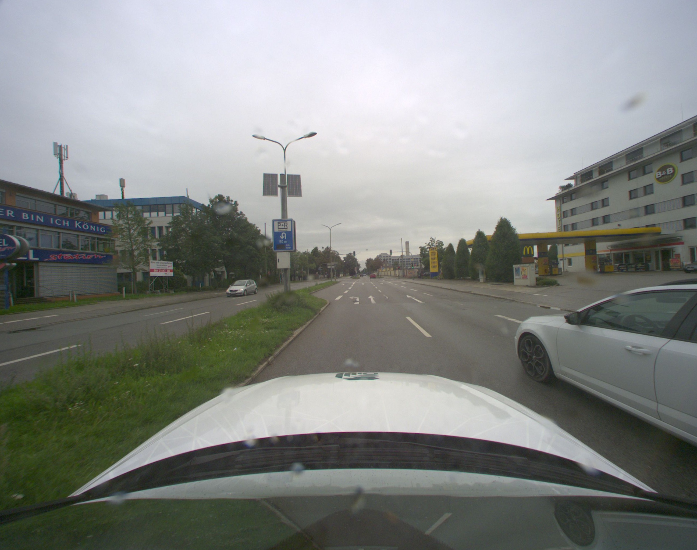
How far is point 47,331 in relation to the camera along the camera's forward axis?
10104 millimetres

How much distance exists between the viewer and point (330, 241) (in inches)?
1834

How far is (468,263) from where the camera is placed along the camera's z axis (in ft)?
113

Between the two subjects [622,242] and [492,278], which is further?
[622,242]

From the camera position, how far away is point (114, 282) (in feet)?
95.4

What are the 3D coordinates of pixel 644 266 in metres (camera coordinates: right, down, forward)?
(40.32, -0.94, 36.12)

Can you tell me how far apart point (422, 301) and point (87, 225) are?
3356 centimetres

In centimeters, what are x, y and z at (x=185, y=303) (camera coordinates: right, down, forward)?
(-1303, 230, 2027)

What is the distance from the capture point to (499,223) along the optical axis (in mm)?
25633

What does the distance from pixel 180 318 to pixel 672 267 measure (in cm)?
5131

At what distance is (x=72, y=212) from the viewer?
2717cm

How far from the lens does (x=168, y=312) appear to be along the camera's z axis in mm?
14452

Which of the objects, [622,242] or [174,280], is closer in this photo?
[174,280]

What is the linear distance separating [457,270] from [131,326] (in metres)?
33.8

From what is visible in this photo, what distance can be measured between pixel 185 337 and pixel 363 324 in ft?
15.7

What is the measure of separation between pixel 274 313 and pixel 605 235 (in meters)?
41.4

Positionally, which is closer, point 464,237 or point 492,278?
point 492,278

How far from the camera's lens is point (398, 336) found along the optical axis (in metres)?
6.27

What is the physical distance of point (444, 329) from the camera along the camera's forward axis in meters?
6.96

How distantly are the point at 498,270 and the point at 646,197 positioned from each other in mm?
30570

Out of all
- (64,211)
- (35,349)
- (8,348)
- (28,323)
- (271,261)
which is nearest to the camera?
(35,349)

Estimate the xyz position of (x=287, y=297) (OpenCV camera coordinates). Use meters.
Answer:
(-2.47, 0.90, 9.86)

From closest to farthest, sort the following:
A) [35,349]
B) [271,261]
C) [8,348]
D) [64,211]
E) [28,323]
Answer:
[35,349] → [8,348] → [28,323] → [64,211] → [271,261]
